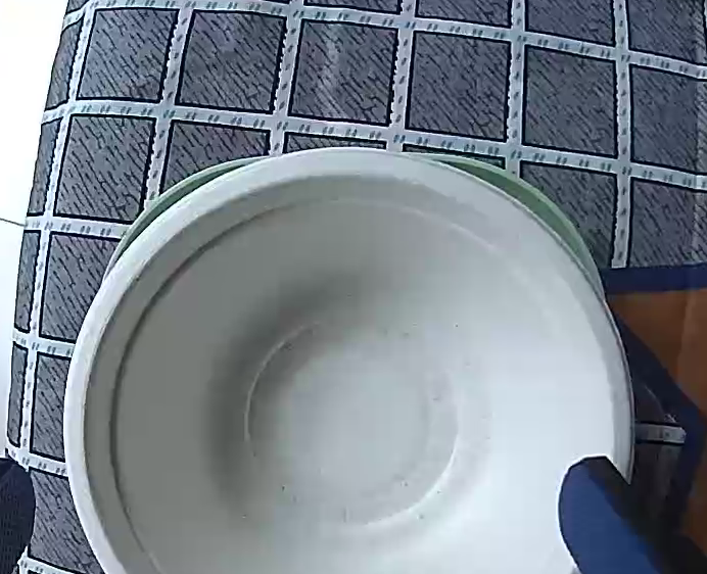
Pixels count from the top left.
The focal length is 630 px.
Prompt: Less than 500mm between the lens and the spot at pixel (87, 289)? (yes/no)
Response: yes

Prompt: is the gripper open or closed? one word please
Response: open

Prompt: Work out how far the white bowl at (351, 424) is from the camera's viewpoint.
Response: 183mm

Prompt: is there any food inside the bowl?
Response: no, it's empty

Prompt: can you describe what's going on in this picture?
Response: a big white bowl sits in the middle of the view, with a light green rim peeking out from behind or under it. it's on a dark grey checked cloth with white lines. dark blue gripper tips show at the lower edges, and there's something orange-brown with a blue border on the right.

